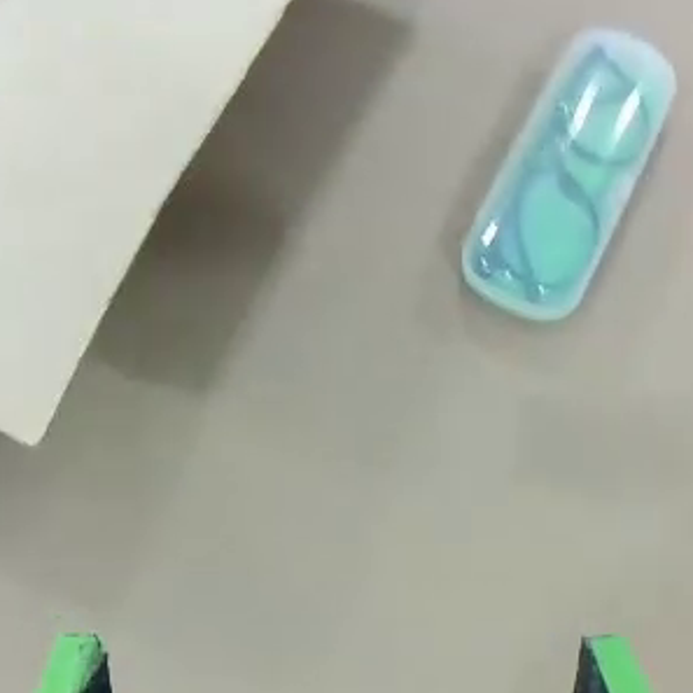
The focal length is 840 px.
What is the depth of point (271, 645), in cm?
39.0
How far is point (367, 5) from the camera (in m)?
0.414
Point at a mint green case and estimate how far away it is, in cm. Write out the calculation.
Location: (575, 164)
Edges: (514, 145), (627, 202)
Apparent span = √((627 - 514)² + (202 - 145)²) = 127 px
Physical span ≈ 6.1 cm
Depth = focal length · physical span / apparent span = 840 · 6.1 / 127 = 40.3 cm
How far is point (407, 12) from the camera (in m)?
0.412
